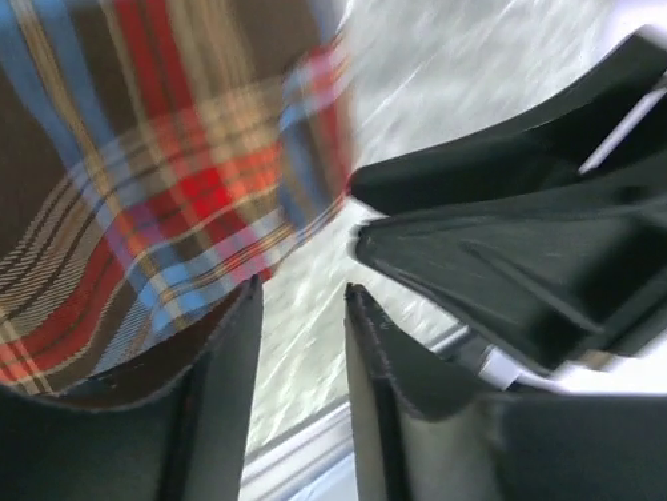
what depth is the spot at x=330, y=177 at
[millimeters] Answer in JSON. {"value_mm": 253}
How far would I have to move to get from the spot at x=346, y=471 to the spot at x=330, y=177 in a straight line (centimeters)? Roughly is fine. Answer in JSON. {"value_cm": 33}
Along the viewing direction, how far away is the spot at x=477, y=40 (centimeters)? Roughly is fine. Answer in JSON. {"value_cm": 38}
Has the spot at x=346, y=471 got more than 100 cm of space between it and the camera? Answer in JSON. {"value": false}
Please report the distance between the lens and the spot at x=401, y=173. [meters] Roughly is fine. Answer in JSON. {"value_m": 0.19}
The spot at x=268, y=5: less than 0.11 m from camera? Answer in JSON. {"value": false}
